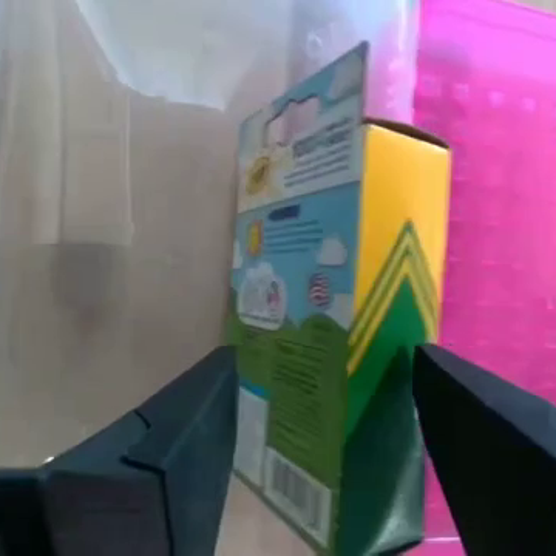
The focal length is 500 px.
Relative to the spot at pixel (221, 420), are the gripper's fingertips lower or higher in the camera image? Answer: Higher
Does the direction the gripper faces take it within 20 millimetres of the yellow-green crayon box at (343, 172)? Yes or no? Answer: No
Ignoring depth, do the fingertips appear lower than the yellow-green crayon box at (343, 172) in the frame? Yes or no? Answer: Yes
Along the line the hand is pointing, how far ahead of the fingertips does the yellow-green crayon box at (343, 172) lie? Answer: Approximately 1.2 centimetres
